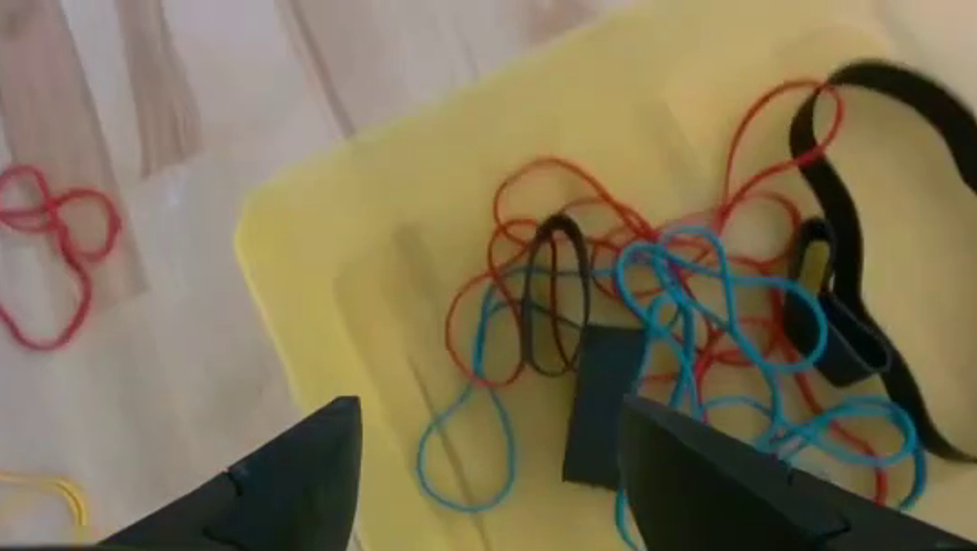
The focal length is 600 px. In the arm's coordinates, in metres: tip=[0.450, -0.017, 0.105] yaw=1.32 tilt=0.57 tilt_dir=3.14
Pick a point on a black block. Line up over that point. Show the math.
Black block: at (598, 411)
Spot straight below the gripper: (523, 435)
Offset right in the picture ≈ 0.026 m
Offset up in the picture ≈ 0.008 m
Picture right, in the arm's axes = (cos(yaw), sin(yaw)) = (cos(1.32), sin(1.32)) = (0.248, 0.969)
Picture up, in the arm's axes = (-sin(yaw), cos(yaw)) = (-0.969, 0.248)
Move = offset right × picture right + offset up × picture up = 0.026 × (0.248, 0.969) + 0.008 × (-0.969, 0.248) = (-0.001, 0.027) m
Target = tip + move = (0.450, -0.017) + (-0.001, 0.027) = (0.449, 0.010) m
Distance to move = √((-0.001)² + 0.027²) = 0.027 m
Lined up to begin with (within 0.02 m)? 0.027 ≥ 0.02, so no
